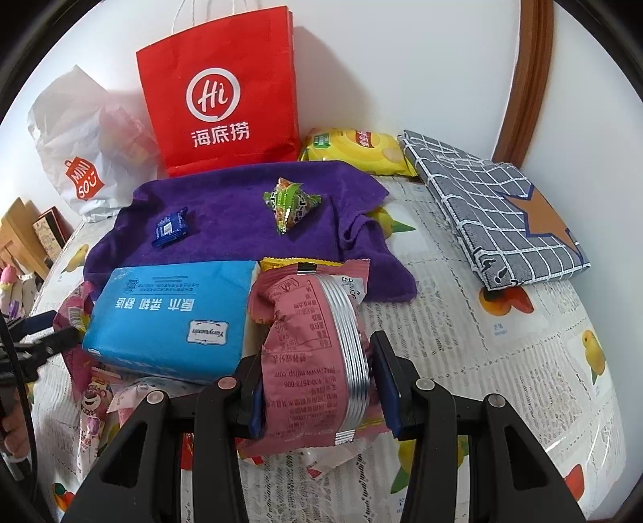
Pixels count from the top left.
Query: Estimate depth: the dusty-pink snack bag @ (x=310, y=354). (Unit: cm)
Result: 8.5
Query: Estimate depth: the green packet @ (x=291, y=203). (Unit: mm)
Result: 248
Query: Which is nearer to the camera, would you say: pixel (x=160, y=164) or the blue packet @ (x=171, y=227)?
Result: blue packet @ (x=171, y=227)
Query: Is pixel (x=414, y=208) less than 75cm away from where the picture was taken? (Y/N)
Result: Y
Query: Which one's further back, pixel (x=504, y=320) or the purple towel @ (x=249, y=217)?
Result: purple towel @ (x=249, y=217)
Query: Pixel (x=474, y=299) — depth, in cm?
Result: 21.3
